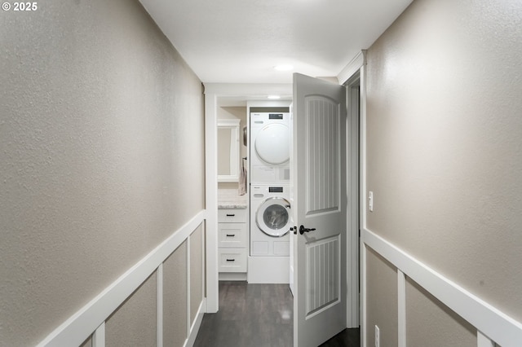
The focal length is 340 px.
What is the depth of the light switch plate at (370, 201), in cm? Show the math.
Edge pixels: (370, 191), (370, 211)
Real span ≈ 13.9 cm
Span in pixels = 211 - 191 = 20 px
Distance = focal length * real span / span in pixels = 340 * 13.9 / 20 = 236.3 cm
